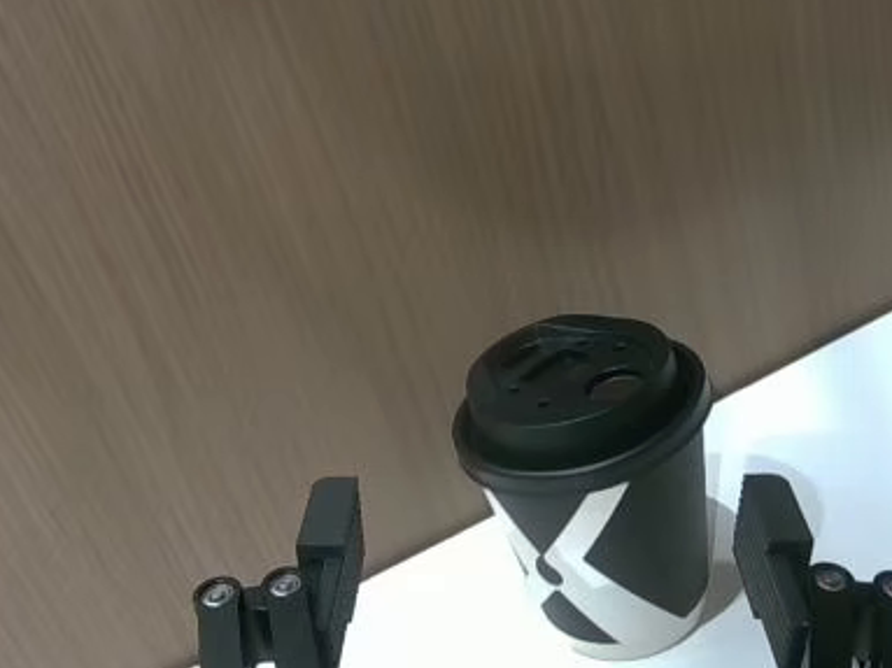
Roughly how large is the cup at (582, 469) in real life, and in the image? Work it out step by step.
Actual span ≈ 12.2 cm
Edge pixels: (580, 650), (584, 315)
Span in pixels = √((584 − 580)² + (650 − 315)²) = 335 px
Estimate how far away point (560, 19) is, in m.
0.377
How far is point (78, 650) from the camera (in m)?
0.372
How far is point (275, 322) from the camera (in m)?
0.366
